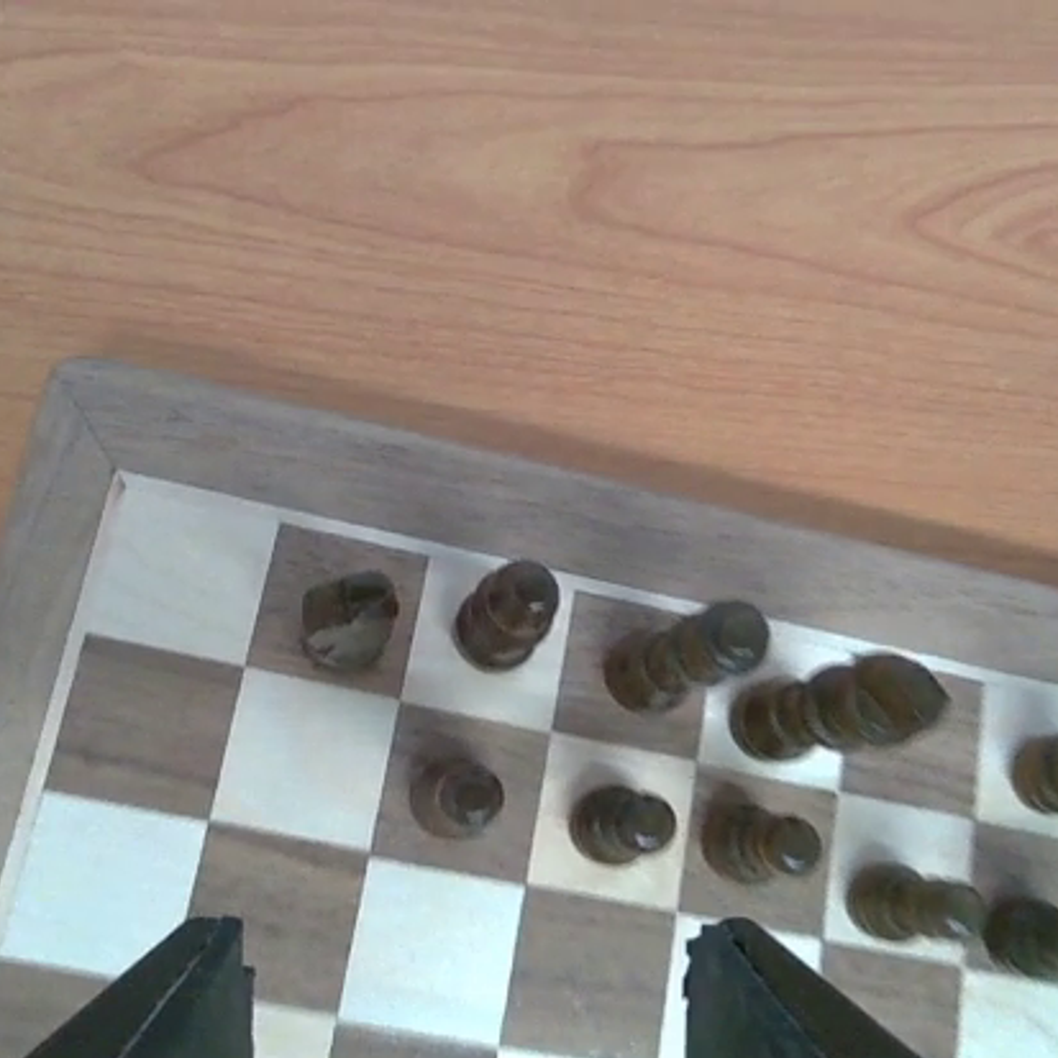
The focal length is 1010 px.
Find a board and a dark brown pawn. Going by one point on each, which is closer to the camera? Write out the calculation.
Board: pixel (149, 767), depth ≈ 18.7 cm
Dark brown pawn: pixel (349, 616), depth ≈ 16.1 cm
Compare the depths: 16.1 < 18.7
Answer: dark brown pawn
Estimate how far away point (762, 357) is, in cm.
25.1
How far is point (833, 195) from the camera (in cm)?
26.3
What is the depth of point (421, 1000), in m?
0.186
